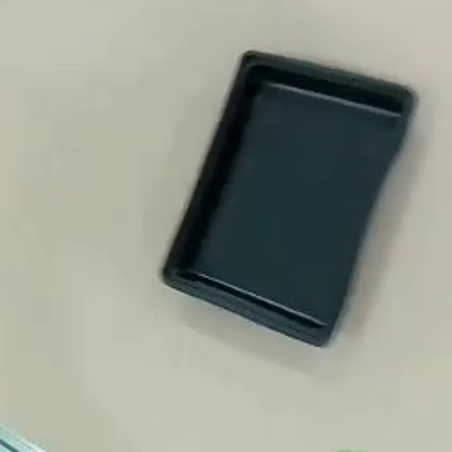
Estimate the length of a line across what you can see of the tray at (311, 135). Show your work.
Physical size: about 12.7 cm
Edges: (205, 161), (368, 219)
Apparent size = sqrt((368 - 205)^2 + (219 - 161)^2) = 173 px
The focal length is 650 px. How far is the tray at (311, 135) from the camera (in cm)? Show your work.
Depth = focal length * physical size / apparent size = 650 * 12.7 / 173 = 47.7 cm
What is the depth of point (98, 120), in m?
0.565
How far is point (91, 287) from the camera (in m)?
0.555
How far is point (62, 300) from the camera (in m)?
0.569
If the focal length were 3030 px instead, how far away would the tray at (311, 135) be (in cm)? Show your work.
Depth = focal length * physical size / apparent size = 3030 * 12.7 / 173 = 222.4 cm
